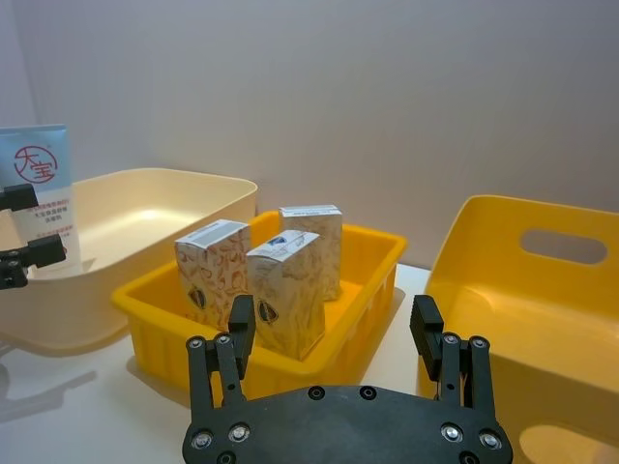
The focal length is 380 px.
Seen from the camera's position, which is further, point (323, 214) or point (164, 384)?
point (323, 214)

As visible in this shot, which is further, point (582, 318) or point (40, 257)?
point (582, 318)

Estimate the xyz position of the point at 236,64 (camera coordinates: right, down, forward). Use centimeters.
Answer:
(-10.4, -23.3, 52.6)

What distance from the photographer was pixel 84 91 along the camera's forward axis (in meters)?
0.673

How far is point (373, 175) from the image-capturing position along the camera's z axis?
500 mm

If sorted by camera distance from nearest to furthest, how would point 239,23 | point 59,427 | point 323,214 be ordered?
1. point 59,427
2. point 323,214
3. point 239,23

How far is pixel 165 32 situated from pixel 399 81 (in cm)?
35.7

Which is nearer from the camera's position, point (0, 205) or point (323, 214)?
point (0, 205)

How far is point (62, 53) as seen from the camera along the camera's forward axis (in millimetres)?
663

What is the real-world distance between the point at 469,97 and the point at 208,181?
1.287 ft

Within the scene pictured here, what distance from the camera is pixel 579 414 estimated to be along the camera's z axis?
16.4 cm

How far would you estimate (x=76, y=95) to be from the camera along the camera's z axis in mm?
684

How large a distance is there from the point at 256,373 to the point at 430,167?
1.106 ft

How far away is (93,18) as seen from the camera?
60.4 cm

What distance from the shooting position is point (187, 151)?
62.0 centimetres

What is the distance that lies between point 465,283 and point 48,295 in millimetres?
418

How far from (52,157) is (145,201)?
25.2cm

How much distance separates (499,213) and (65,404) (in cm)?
44.1

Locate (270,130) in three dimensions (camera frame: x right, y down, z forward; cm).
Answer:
(-5.8, -14.5, 54.1)

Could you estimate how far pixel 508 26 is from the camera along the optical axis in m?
0.384

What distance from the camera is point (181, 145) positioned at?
2.036ft

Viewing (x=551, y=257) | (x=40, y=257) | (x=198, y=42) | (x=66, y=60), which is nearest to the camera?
(x=40, y=257)

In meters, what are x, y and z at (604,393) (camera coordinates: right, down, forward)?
(0.121, 0.067, 0.155)
